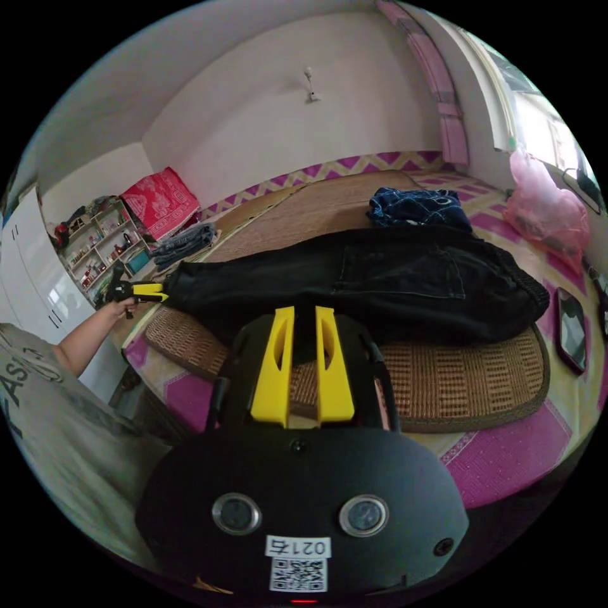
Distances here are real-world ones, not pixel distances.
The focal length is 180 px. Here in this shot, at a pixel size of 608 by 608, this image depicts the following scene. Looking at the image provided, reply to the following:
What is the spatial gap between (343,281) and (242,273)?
0.270 m

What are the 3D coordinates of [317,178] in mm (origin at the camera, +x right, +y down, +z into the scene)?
(131, -1368, 1599)

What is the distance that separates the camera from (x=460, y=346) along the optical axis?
18.0cm

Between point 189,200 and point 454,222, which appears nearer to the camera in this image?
point 454,222

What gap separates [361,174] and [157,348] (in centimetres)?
189.9

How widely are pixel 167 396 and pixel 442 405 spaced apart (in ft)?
1.523

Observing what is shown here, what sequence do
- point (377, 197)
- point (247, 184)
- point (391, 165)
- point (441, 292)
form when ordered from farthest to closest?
1. point (247, 184)
2. point (391, 165)
3. point (377, 197)
4. point (441, 292)

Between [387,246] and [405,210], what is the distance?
182 millimetres

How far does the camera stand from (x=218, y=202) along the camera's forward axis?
2.094 m

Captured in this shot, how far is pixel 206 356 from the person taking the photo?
31.5 cm

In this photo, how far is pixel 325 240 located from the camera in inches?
16.12

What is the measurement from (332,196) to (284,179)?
118.3cm

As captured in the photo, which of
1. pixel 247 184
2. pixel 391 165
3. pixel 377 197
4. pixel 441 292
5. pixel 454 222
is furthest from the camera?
pixel 247 184

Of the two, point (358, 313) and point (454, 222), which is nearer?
point (358, 313)

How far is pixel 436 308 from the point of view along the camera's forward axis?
0.189 metres

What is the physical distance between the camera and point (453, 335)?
17.3 centimetres

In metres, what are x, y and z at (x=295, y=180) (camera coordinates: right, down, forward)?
(-0.107, -1.395, 1.677)

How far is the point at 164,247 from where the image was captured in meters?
0.726

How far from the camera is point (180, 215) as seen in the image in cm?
194.6

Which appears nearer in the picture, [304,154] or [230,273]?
[230,273]

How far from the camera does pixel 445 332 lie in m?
0.178

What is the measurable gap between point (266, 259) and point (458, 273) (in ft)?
1.412

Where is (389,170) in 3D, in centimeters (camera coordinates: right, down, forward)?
(81.2, -133.3, 131.3)
